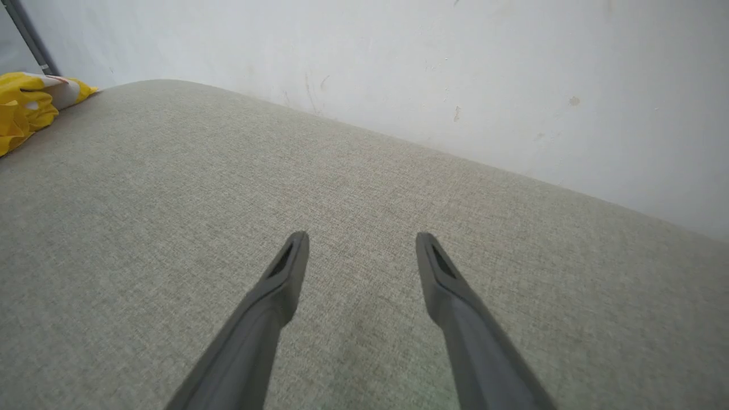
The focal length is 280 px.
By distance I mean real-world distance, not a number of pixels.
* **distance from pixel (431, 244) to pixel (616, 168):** 34 cm
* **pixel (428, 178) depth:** 23 cm
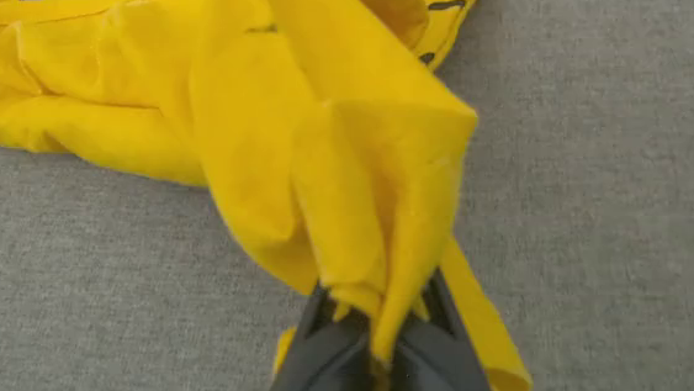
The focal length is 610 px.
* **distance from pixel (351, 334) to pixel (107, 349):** 13 cm
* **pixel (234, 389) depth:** 18 cm
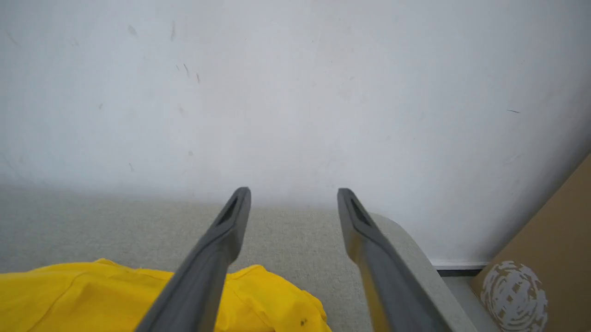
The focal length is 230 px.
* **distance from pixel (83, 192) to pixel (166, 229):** 32 cm
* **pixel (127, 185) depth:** 49 cm
